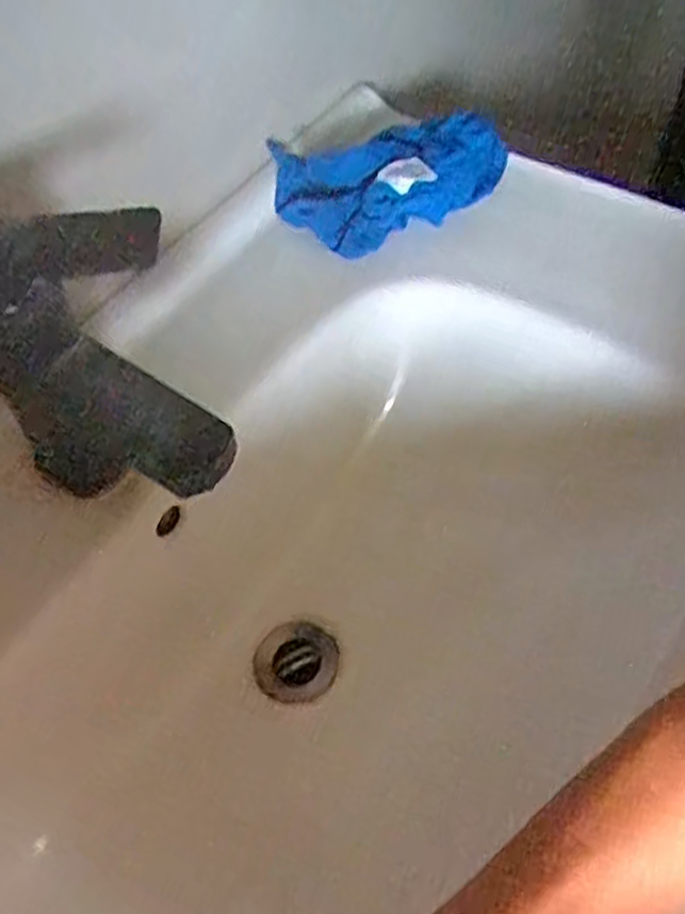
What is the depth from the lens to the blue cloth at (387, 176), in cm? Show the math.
Opposite edges: (274, 205), (504, 172)
Physical size parallel to the image plane ≈ 18.2 cm
Size in the image = √((504 - 274)² + (205 - 172)²) = 232 px
Focal length ≈ 820 px
Depth = focal length · physical size / size in the image = 820 · 18.2 / 232 = 64.3 cm
